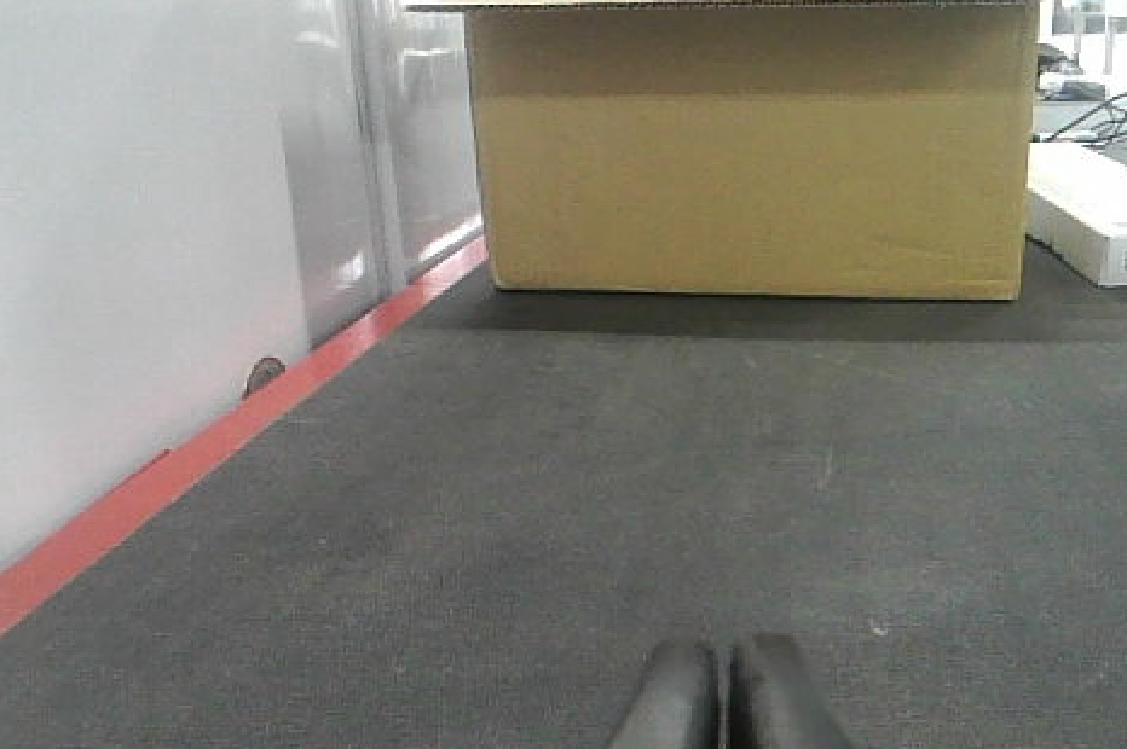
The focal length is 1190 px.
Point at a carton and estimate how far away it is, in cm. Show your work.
Pixel: (753, 136)
Opposite edges: (475, 134), (1029, 144)
Span in the image = sqrt((1029 - 475)**2 + (144 - 134)**2) = 554 px
True span ~ 44.2 cm
Distance from the camera = focal length * true span / span in the image = 1190 * 44.2 / 554 = 94.9 cm
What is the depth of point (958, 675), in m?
0.457
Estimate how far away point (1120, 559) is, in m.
0.544
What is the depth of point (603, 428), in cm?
72.0
